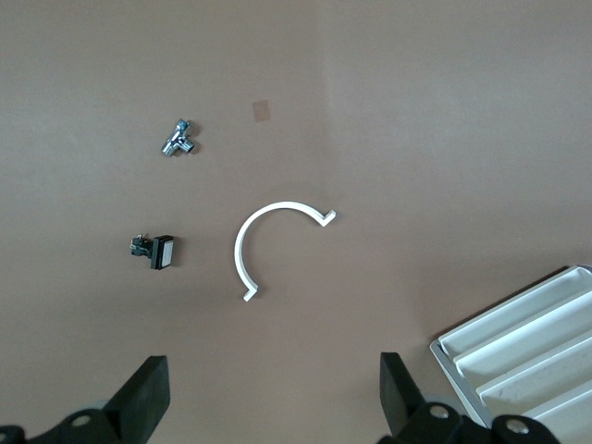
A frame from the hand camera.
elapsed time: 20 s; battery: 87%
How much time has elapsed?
20 seconds have elapsed.
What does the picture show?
A gripper's two dark fingers are over a brownish surface with a curved white piece, a shiny metal fitting, a small black part and a pale, slotted tray.
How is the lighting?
The lighting is soft and fairly even, with faint shadows.
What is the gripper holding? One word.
Nothing
Order the surface at <141, 378> and the point at <518, 348> by distance to the camera: which is closest?
Going with the surface at <141, 378>.
